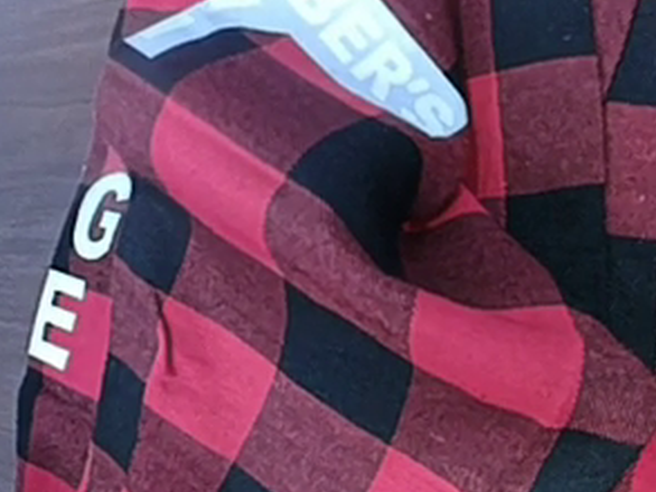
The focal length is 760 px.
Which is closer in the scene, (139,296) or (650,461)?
(650,461)

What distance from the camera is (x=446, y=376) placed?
0.169m

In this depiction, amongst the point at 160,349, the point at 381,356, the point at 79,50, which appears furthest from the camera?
the point at 79,50

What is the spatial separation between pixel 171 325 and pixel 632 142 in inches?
5.55

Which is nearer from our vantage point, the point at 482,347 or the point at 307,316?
the point at 482,347

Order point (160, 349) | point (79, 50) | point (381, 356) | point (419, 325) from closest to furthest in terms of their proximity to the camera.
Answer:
point (419, 325) → point (381, 356) → point (160, 349) → point (79, 50)

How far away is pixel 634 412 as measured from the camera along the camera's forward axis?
168 mm

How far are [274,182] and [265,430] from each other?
3.26 inches

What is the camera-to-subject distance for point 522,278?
185 mm

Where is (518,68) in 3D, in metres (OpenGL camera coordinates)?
(0.055, 0.052, -0.211)

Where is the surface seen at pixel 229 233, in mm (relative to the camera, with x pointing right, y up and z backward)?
(-24, 3, -185)

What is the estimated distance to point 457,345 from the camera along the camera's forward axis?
163 mm

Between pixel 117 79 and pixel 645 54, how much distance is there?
145 millimetres

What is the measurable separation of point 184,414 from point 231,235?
0.067m

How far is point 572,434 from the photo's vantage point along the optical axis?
0.556ft

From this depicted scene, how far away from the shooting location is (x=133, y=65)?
186 mm

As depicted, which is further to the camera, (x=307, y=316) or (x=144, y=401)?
(x=144, y=401)

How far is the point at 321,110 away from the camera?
188 mm

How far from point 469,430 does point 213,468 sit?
0.084m

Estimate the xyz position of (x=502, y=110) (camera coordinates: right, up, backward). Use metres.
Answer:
(0.050, 0.039, -0.213)

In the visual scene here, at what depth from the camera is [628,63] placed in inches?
7.82

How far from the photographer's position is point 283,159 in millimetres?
172
